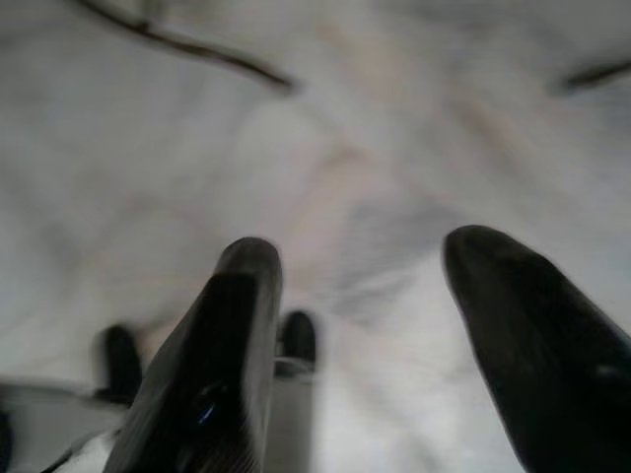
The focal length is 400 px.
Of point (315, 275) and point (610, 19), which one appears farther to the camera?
point (610, 19)

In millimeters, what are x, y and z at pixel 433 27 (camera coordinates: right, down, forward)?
(234, -418, 788)

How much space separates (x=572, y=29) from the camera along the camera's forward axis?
2.628 ft

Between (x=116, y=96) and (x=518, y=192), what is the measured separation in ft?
2.679

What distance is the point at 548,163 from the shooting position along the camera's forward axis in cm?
77.4

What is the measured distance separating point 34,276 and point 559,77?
1.097 m

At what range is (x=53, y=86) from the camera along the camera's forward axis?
2.651 ft

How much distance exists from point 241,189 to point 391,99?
338 mm

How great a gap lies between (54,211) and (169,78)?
34.5 centimetres

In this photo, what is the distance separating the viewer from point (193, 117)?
2.539 ft

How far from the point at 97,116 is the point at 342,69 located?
1.644ft

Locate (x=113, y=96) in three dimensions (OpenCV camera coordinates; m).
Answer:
(-0.409, -0.284, 0.799)

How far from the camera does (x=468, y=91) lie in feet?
2.552

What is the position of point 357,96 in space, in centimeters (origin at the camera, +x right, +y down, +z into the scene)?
(8.0, -27.0, 76.3)

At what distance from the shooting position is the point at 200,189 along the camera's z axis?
754 millimetres

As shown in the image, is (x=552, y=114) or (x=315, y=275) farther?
(x=552, y=114)

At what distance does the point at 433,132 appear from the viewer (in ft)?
2.499

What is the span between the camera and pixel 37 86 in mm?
809

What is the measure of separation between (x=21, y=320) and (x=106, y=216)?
0.243 meters

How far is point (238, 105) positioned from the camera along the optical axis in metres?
0.761
